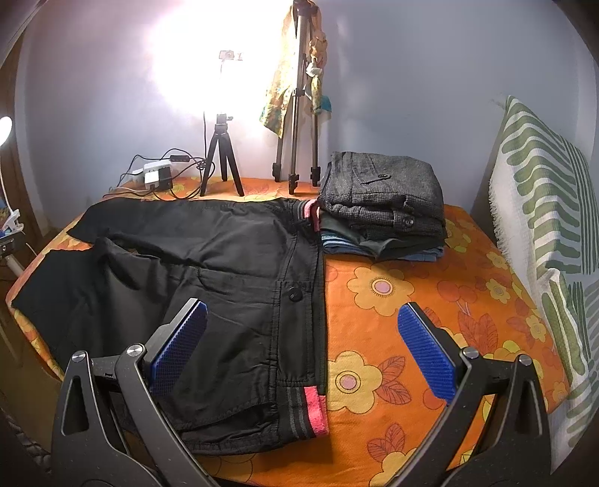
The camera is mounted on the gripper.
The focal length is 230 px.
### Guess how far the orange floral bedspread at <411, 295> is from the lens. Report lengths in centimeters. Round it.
around 32 centimeters

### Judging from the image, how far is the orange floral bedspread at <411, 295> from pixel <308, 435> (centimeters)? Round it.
around 25 centimeters

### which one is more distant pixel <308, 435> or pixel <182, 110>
pixel <182, 110>

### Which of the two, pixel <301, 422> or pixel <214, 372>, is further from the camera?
pixel <214, 372>

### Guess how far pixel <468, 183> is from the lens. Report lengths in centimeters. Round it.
around 58 centimeters

